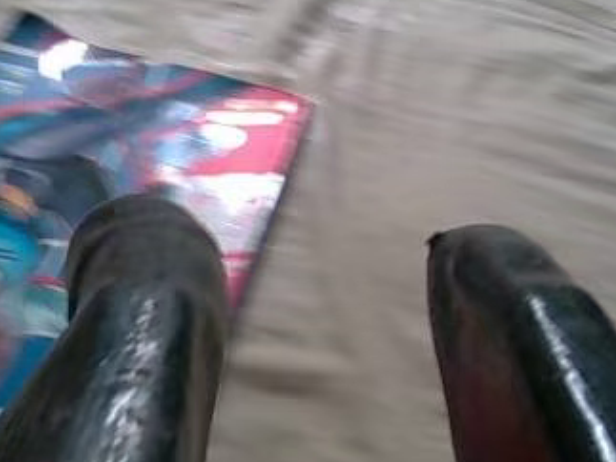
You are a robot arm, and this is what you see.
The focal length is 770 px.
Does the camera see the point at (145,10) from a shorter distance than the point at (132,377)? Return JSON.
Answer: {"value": false}
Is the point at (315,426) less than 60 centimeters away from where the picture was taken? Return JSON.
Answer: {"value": true}
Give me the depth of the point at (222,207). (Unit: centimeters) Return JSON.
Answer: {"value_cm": 32.1}
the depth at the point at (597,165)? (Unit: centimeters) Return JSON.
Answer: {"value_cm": 38.6}
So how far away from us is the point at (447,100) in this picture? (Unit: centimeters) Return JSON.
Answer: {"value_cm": 39.9}
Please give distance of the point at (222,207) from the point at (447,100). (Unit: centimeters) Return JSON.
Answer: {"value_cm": 14.6}
